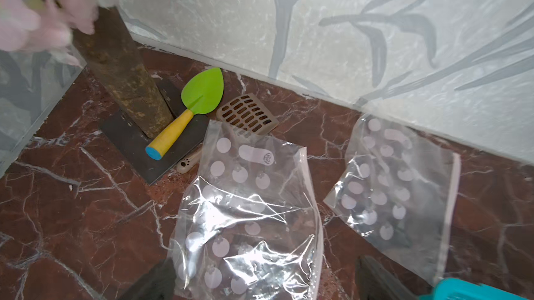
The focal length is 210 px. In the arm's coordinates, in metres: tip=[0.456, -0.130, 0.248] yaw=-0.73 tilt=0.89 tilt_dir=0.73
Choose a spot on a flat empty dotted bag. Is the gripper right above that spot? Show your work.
Flat empty dotted bag: pixel (246, 223)
Where the gripper would land: (244, 254)
Error right in the picture ≈ 0.002 m
Error up in the picture ≈ 0.042 m
Picture right, in the arm's axes = (cos(yaw), sin(yaw)) = (cos(-0.73), sin(-0.73)) = (0.745, -0.667)
Picture up, in the arm's axes = (-sin(yaw), cos(yaw)) = (0.667, 0.745)
Move = error right × picture right + error up × picture up = 0.002 × (0.745, -0.667) + 0.042 × (0.667, 0.745) = (0.030, 0.030) m
Target = tip + move = (0.456, -0.130) + (0.030, 0.030) = (0.486, -0.100) m
Length of the move = √(0.030² + 0.030²) = 0.042 m
Lined up (within 0.02 m)? 0.042 ≥ 0.02, so no
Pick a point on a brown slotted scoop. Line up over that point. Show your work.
Brown slotted scoop: pixel (247, 114)
Where the gripper would land: (244, 254)
Error right in the picture ≈ -0.003 m
Error up in the picture ≈ 0.222 m
Picture right, in the arm's axes = (cos(yaw), sin(yaw)) = (cos(-0.73), sin(-0.73)) = (0.745, -0.667)
Picture up, in the arm's axes = (-sin(yaw), cos(yaw)) = (0.667, 0.745)
Move = error right × picture right + error up × picture up = -0.003 × (0.745, -0.667) + 0.222 × (0.667, 0.745) = (0.146, 0.167) m
Target = tip + move = (0.456, -0.130) + (0.146, 0.167) = (0.602, 0.037) m
Length of the move = √(0.146² + 0.167²) = 0.222 m
Lined up before the move (within 0.02 m)? 0.222 ≥ 0.02, so no
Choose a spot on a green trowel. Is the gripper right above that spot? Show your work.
Green trowel: pixel (194, 102)
Where the gripper would land: (244, 254)
Error right in the picture ≈ -0.101 m
Error up in the picture ≈ 0.241 m
Picture right, in the arm's axes = (cos(yaw), sin(yaw)) = (cos(-0.73), sin(-0.73)) = (0.745, -0.667)
Picture up, in the arm's axes = (-sin(yaw), cos(yaw)) = (0.667, 0.745)
Move = error right × picture right + error up × picture up = -0.101 × (0.745, -0.667) + 0.241 × (0.667, 0.745) = (0.086, 0.247) m
Target = tip + move = (0.456, -0.130) + (0.086, 0.247) = (0.542, 0.117) m
Length of the move = √(0.086² + 0.247²) = 0.262 m
Lined up (within 0.02 m)? 0.262 ≥ 0.02, so no
